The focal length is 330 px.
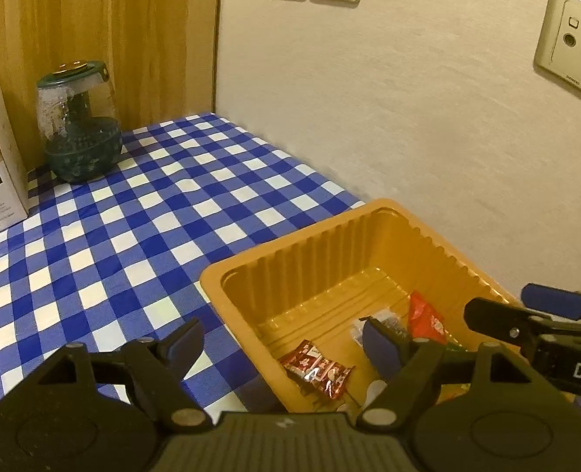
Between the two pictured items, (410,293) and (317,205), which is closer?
(410,293)

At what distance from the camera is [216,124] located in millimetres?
567

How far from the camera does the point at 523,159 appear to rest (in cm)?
25.1

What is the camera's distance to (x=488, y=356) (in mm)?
79

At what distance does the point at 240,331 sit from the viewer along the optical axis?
19.4cm

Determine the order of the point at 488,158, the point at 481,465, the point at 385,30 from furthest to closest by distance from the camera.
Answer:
the point at 385,30, the point at 488,158, the point at 481,465

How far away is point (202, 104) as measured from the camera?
1.941 ft

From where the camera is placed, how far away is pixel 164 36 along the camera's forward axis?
45.2 cm

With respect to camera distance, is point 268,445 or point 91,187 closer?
point 268,445

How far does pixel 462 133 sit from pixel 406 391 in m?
0.306

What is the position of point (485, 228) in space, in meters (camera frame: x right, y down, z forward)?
(0.212, -0.009, 0.310)

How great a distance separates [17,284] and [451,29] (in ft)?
1.714

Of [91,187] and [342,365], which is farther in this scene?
[91,187]

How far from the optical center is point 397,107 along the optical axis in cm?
34.0

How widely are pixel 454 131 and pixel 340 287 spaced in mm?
201

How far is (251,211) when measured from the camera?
0.388 m

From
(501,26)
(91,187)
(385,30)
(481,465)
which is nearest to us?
(481,465)

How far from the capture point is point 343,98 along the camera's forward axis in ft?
1.280

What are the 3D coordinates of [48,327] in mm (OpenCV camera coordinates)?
(-223, 84, 232)

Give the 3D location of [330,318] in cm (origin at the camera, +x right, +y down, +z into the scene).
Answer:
(3.5, 7.4, 28.4)

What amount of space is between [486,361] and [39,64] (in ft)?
1.897

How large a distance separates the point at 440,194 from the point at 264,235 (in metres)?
0.205

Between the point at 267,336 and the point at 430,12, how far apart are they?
1.162 ft
